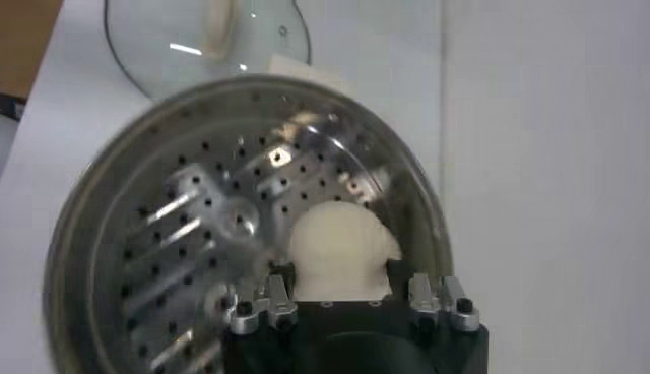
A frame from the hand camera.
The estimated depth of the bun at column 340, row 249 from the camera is 0.237 metres.
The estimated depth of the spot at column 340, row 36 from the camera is 0.576 metres.
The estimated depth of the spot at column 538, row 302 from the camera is 0.410 metres.
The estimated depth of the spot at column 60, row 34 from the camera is 0.424 metres.
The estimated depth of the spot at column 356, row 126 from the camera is 0.308 metres.
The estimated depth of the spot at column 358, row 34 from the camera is 0.590 metres.
